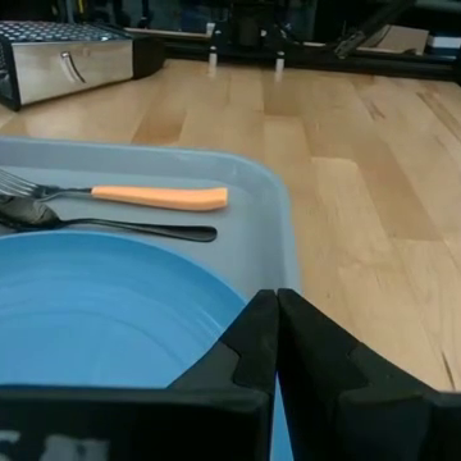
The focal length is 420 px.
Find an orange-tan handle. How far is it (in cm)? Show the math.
Pixel: (177, 199)
Edges: (96, 197), (227, 199)
Size in the image = √((227 − 96)² + (199 − 197)²) = 131 px
Real size ≈ 10.8 cm
Depth = focal length × real size ÷ size in the image = 420 × 10.8 ÷ 131 = 34.6 cm
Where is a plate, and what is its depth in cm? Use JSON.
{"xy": [44, 307], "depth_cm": 24.4}
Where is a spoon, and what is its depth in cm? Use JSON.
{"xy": [21, 213], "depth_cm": 29.9}
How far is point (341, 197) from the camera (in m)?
0.378
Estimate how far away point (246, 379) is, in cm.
6.0
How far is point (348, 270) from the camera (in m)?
0.300
